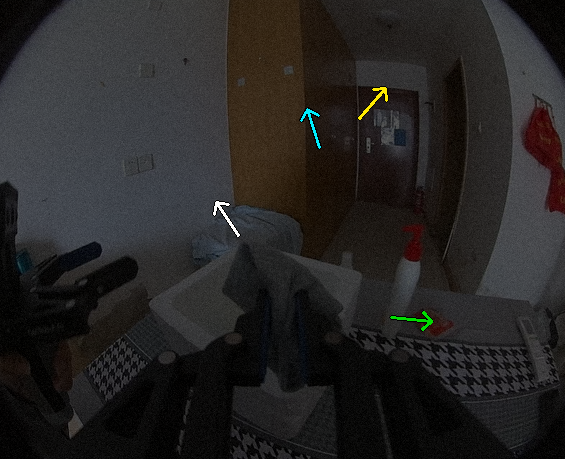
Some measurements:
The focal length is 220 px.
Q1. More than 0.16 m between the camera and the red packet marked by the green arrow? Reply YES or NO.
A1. YES

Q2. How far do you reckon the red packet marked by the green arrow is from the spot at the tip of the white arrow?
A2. about 1.47 m

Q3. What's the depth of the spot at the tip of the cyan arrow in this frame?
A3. about 1.25 m

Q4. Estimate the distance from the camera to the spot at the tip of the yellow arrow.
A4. about 2.80 m

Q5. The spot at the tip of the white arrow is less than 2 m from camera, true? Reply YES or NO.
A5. YES

